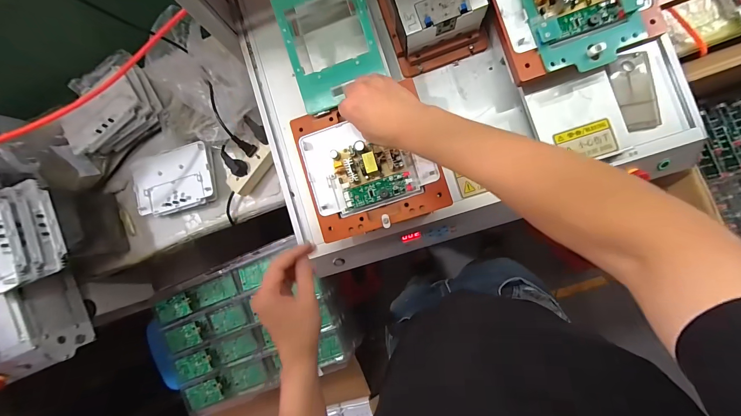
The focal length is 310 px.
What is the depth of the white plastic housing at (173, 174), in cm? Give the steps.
Endpoints: (134, 191), (213, 168)
True size ≈ 18.8 cm
Size in pixels = sqrt((213 - 134)^2 + (191 - 168)^2) = 82 px
Depth = focal length * true size / size in pixels = 310 * 18.8 / 82 = 71.1 cm
